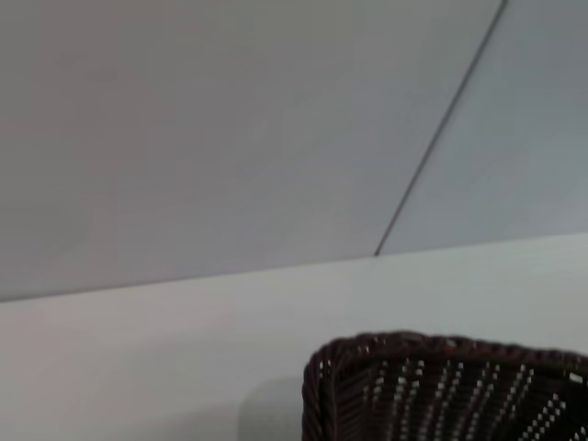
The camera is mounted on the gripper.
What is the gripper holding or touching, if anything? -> No gripper is visible, so nothing can be seen being held or touched.
Depth to point (209, 181), please. -> 14.7 inches
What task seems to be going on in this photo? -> Unclear, no action is visible
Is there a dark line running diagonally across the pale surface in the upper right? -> Yes, a dark diagonal line is visible there.
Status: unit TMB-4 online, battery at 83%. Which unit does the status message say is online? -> TMB-4
